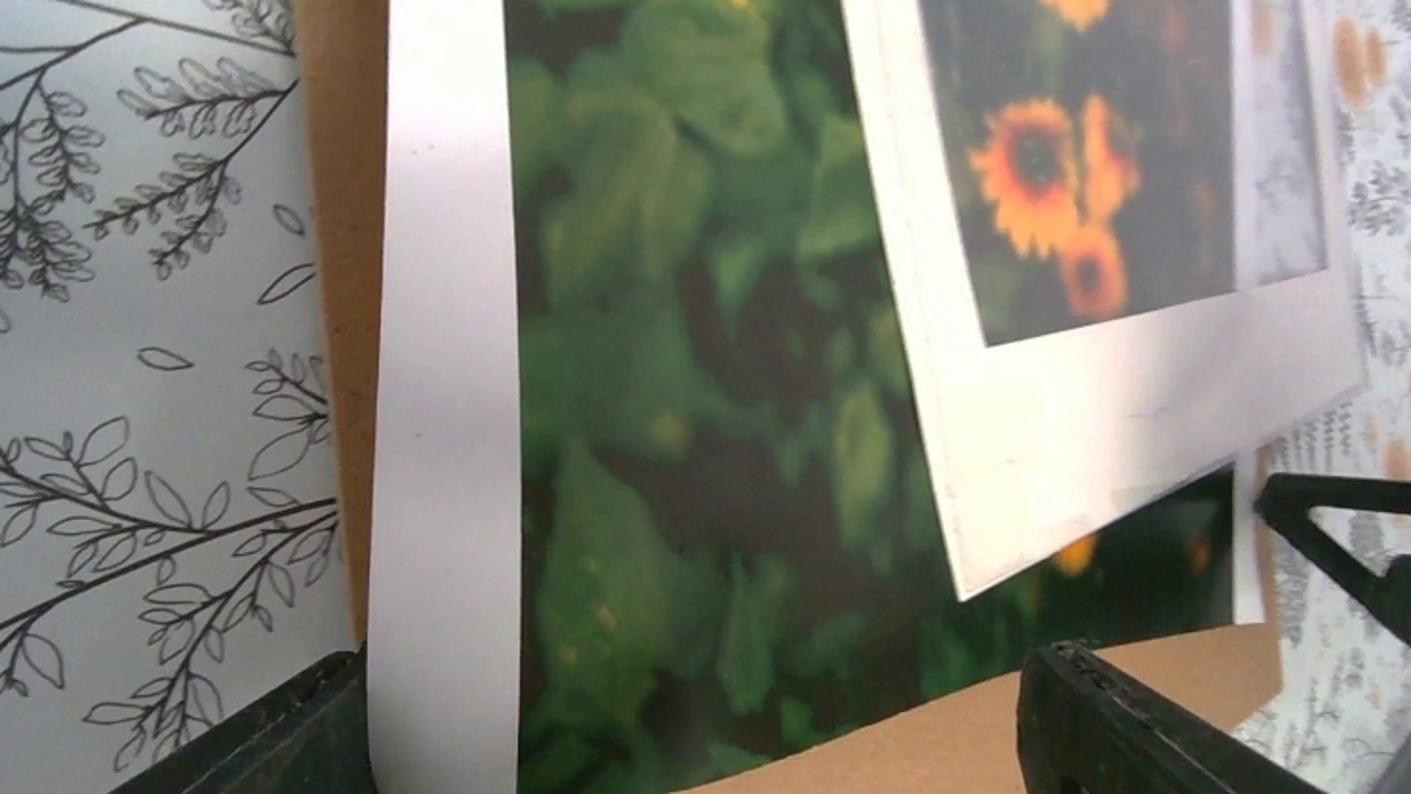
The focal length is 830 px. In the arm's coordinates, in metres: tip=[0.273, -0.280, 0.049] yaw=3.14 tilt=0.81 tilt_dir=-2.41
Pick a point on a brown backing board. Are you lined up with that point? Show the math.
Brown backing board: at (913, 785)
Spot straight below the gripper: (563, 640)
Offset right in the image ≈ 0.081 m
Offset up in the image ≈ -0.042 m
Image right, in the arm's axes = (cos(yaw), sin(yaw)) = (cos(3.14), sin(3.14)) = (-1.000, 0.002)
Image up, in the arm's axes = (-sin(yaw), cos(yaw)) = (-0.002, -1.000)
Move = offset right × image right + offset up × image up = 0.081 × (-1.000, 0.002) + (-0.042) × (-0.002, -1.000) = (-0.081, 0.042) m
Target = tip + move = (0.273, -0.280) + (-0.081, 0.042) = (0.192, -0.238) m
Length of the move = √((-0.081)² + 0.042²) = 0.091 m
Lined up (within 0.02 m)? 0.091 ≥ 0.02, so no
